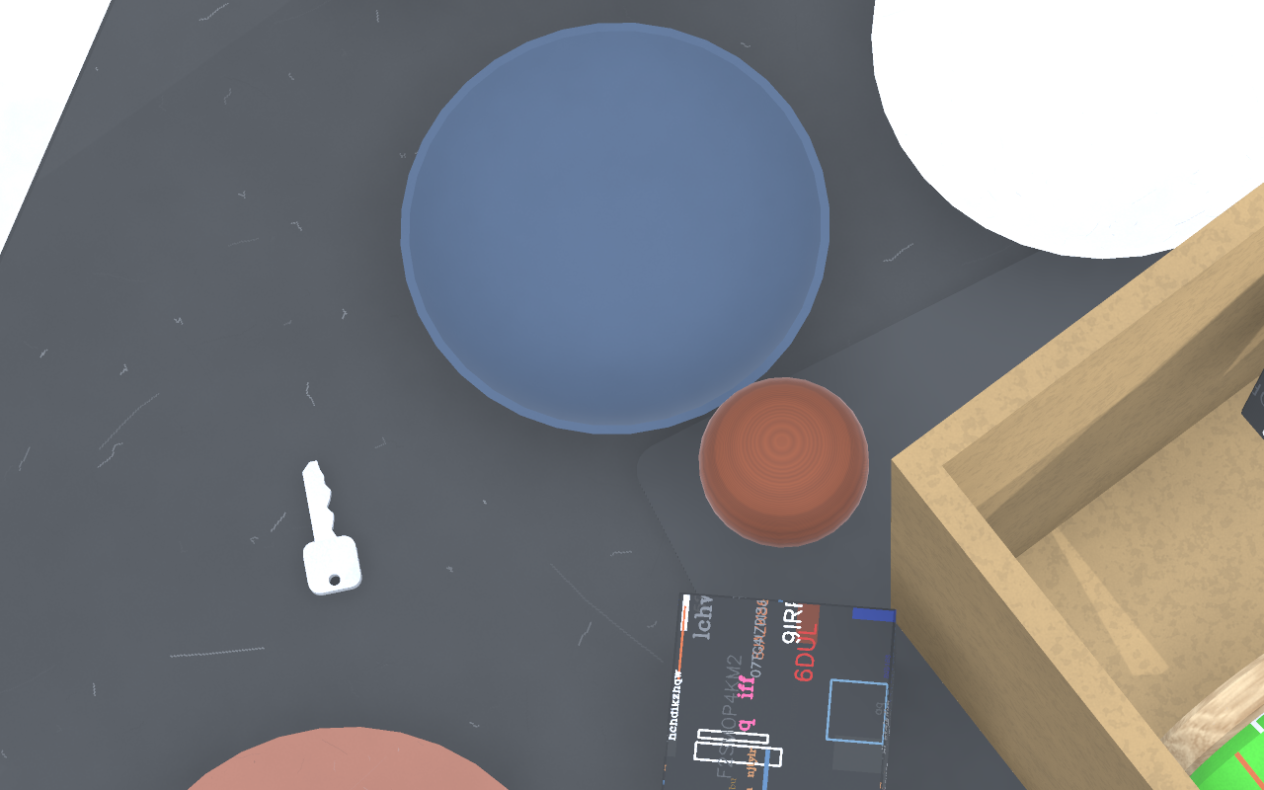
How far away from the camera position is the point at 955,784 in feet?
4.632

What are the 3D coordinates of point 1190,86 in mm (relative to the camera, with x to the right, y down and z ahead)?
(192, -106, 1465)

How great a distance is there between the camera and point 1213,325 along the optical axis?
4.283 feet

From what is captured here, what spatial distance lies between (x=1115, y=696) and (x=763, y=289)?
297mm

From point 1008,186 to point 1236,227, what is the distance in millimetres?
230

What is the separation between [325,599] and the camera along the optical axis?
1.442 m

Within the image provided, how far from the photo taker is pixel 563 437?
1.452m

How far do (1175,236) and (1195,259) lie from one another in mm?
207

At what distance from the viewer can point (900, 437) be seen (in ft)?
4.735

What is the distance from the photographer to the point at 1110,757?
1.216m

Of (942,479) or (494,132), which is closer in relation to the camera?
(942,479)

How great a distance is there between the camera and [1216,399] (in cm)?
142.2

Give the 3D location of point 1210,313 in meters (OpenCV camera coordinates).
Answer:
(0.175, -0.025, 1.286)

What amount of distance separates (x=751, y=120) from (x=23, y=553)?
29.0cm

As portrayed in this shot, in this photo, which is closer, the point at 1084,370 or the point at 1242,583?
the point at 1084,370

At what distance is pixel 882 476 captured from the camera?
4.725 ft

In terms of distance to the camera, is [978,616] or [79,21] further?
[79,21]
